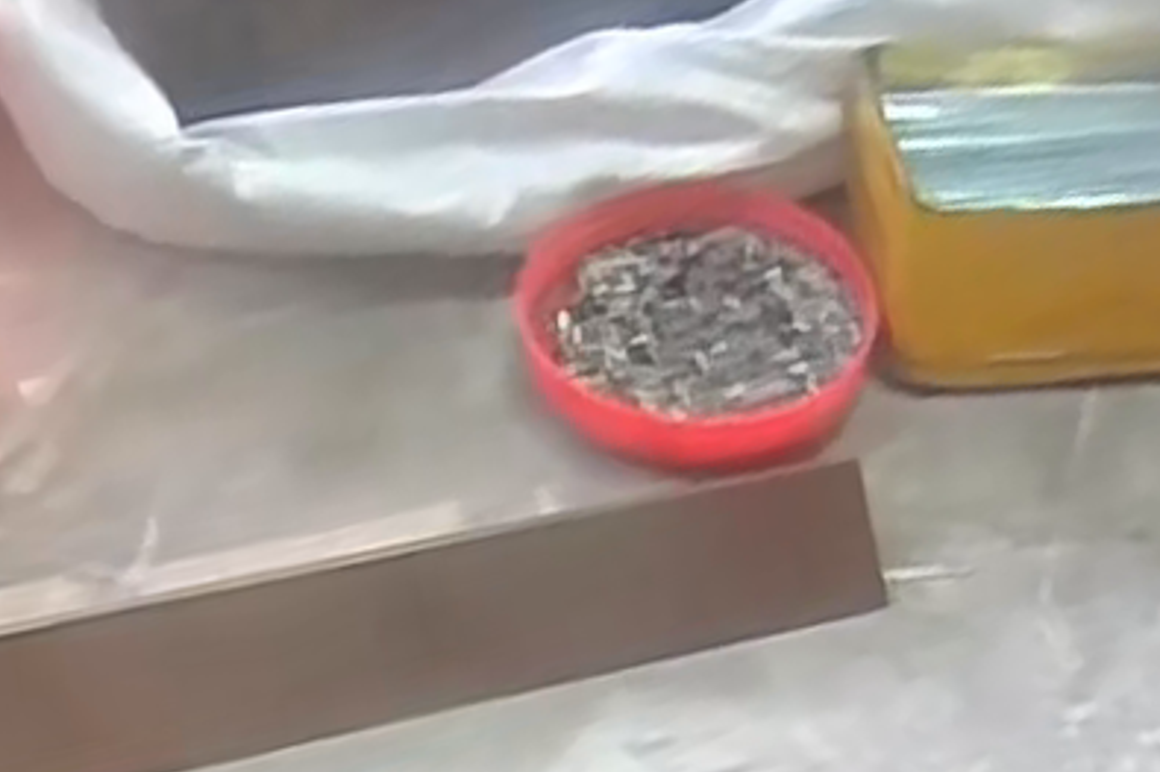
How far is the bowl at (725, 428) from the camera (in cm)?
48.5
